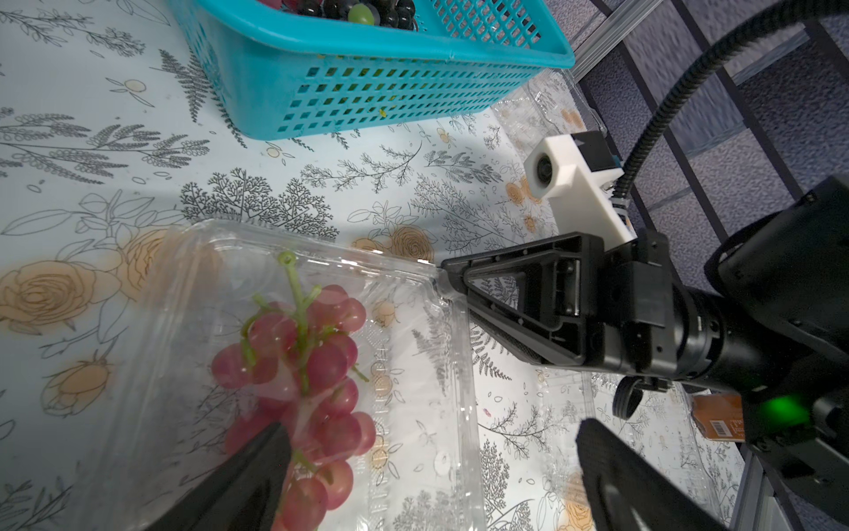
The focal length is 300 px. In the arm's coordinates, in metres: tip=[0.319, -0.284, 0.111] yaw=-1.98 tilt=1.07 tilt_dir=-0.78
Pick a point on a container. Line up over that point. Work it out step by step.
Container: at (460, 367)
Going straight down, the gripper lands at: (353, 433)
Gap right in the image ≈ 0.090 m
Gap up in the image ≈ 0.041 m
Image right, in the arm's axes = (cos(yaw), sin(yaw)) = (cos(-1.98), sin(-1.98)) = (-0.398, -0.917)
Image up, in the arm's axes = (-sin(yaw), cos(yaw)) = (0.917, -0.398)
Move = gap right × image right + gap up × image up = 0.090 × (-0.398, -0.917) + 0.041 × (0.917, -0.398) = (0.002, -0.099) m
New position = tip + move = (0.319, -0.284) + (0.002, -0.099) = (0.321, -0.383) m
Length of the move = √(0.002² + (-0.099)²) = 0.099 m
Lined up to begin with (within 0.02 m)? 0.099 ≥ 0.02, so no
